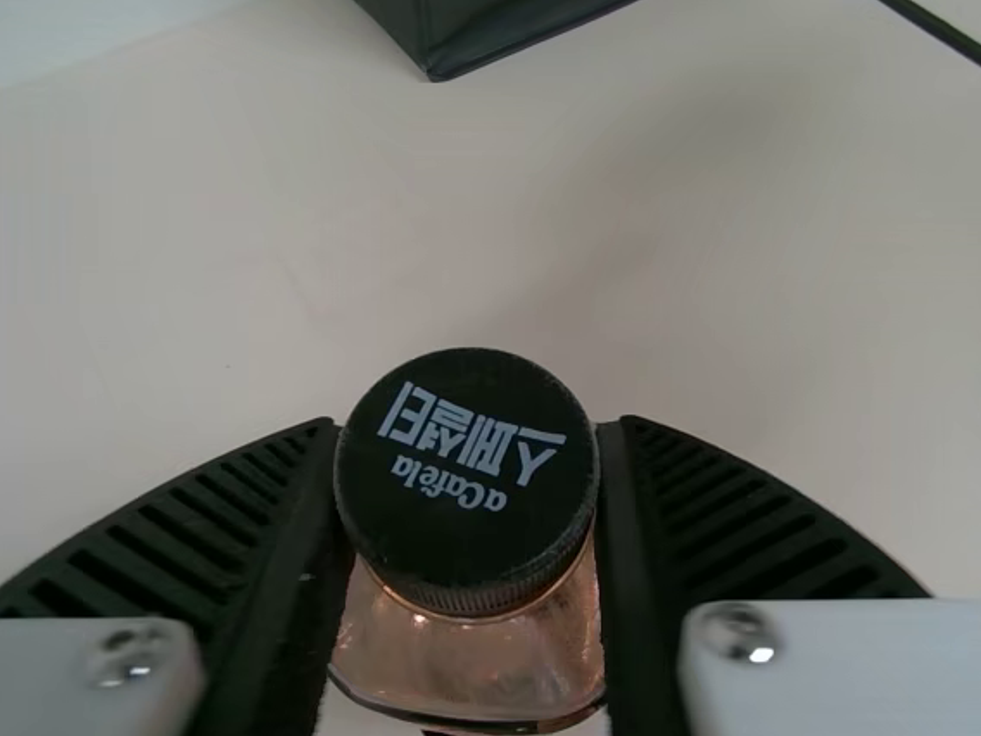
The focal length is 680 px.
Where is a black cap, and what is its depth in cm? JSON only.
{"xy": [465, 472], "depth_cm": 10.2}
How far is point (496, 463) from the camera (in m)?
0.102
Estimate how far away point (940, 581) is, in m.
0.256
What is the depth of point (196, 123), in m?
0.374
